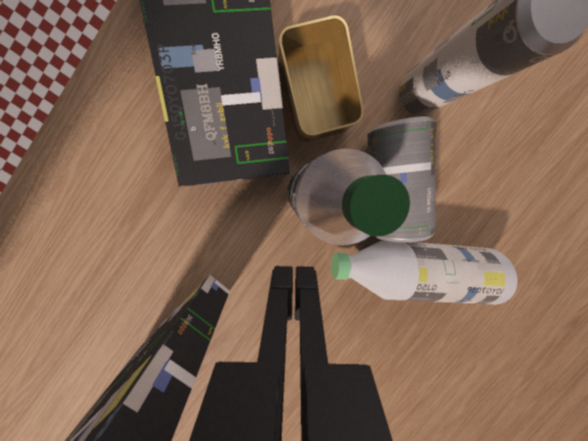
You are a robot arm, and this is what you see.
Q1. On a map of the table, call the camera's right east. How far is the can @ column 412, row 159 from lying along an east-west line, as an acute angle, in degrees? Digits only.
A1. 84

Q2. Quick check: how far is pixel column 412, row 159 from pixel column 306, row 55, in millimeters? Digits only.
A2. 163

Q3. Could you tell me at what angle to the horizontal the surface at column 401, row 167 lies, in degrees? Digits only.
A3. 31

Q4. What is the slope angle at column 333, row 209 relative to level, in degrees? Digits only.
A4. 58

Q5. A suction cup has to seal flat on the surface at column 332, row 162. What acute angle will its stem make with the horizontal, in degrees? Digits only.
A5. 32

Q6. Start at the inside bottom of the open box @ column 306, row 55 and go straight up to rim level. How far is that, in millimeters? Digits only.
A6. 34

